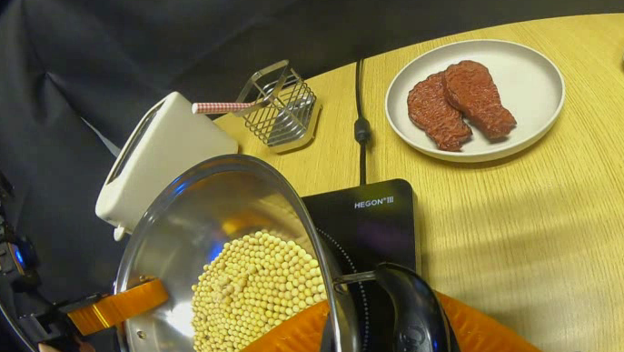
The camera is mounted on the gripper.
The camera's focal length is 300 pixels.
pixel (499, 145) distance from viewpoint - 24 cm.
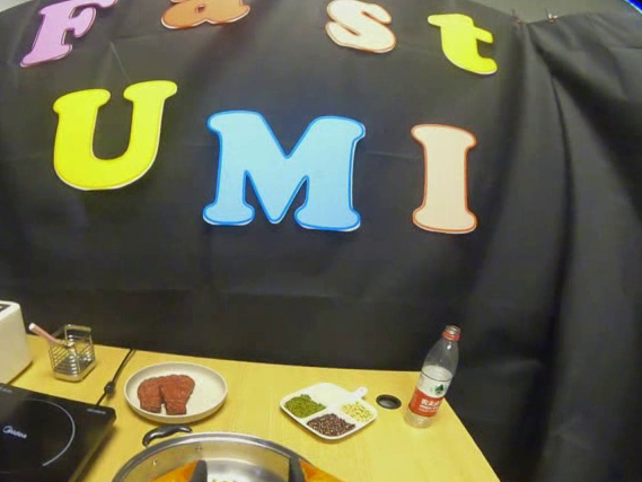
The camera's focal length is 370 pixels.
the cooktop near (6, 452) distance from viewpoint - 27 cm.
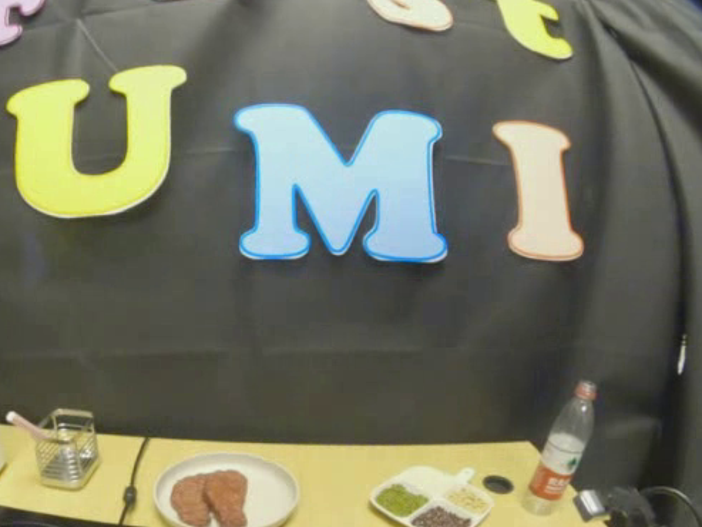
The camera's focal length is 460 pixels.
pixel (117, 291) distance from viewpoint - 76 cm.
